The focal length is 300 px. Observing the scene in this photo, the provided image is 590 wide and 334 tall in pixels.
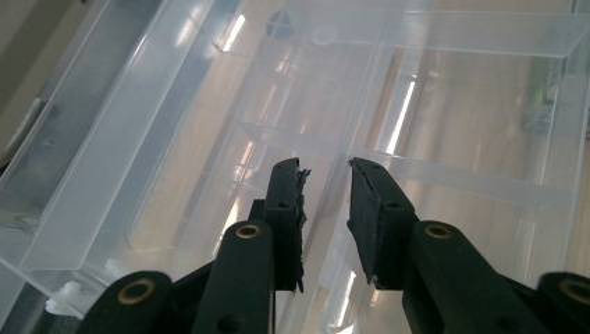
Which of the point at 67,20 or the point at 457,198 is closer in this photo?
the point at 457,198

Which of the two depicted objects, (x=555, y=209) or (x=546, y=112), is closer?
(x=555, y=209)

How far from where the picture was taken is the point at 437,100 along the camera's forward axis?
0.955ft

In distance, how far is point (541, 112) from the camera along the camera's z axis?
0.827ft

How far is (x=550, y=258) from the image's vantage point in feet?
0.728

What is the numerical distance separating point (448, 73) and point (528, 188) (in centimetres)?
12.9

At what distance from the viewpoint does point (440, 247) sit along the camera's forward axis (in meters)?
0.067

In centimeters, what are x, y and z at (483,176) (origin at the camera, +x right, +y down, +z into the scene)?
(15.9, 0.8, 25.5)

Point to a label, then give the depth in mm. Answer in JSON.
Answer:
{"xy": [537, 98], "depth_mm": 257}

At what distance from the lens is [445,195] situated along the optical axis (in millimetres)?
260

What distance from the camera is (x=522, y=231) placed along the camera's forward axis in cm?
23.2

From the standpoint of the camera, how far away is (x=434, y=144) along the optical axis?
279mm

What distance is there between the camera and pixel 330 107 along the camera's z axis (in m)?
0.319

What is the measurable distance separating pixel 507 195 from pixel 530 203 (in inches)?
0.65

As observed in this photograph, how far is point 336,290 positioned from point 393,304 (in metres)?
0.048

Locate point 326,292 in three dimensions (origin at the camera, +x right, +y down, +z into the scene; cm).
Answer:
(2.7, 11.0, 26.2)

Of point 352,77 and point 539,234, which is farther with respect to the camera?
point 352,77

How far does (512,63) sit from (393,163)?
5.75 inches
